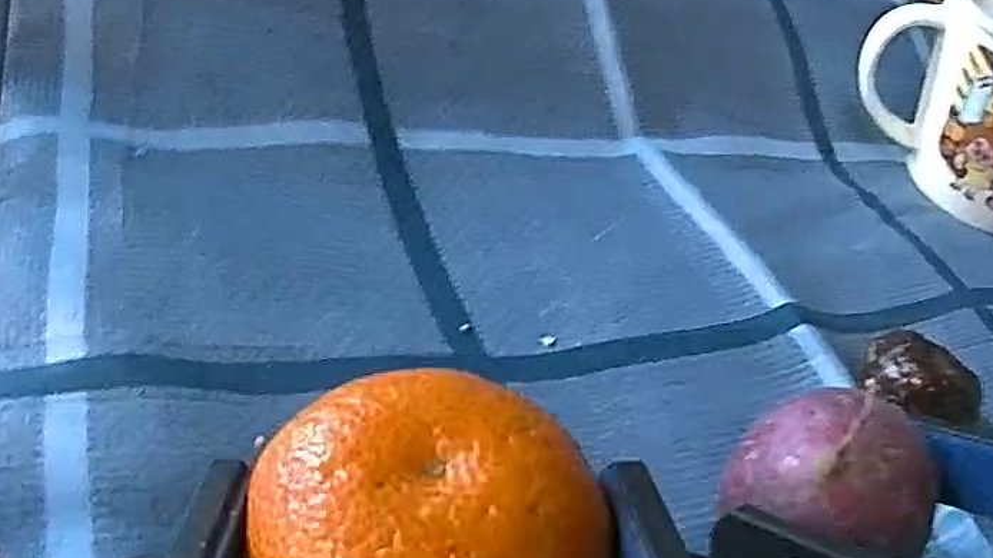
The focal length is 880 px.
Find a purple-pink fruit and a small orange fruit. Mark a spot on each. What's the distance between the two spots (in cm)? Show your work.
Purple-pink fruit: at (836, 459), depth ≈ 15.1 cm
Small orange fruit: at (429, 544), depth ≈ 9.3 cm
Difference across the image ≈ 7.9 cm
Depth difference = 15.1 - 9.3 = 5.8 cm
Total distance = √(difference across the image² + depth difference²) = √(7.9² + 5.8²) = 9.8 cm
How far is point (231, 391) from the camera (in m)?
0.203
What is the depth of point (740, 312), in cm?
25.7
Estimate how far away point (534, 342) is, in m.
0.239
